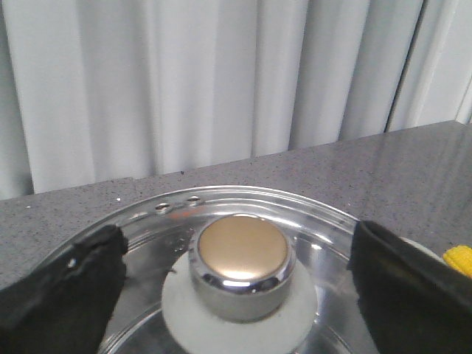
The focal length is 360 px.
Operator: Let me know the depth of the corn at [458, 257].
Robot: 38.2 cm
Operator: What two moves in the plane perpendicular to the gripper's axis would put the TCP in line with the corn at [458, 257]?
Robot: 23.4 cm to the right, 15.5 cm down
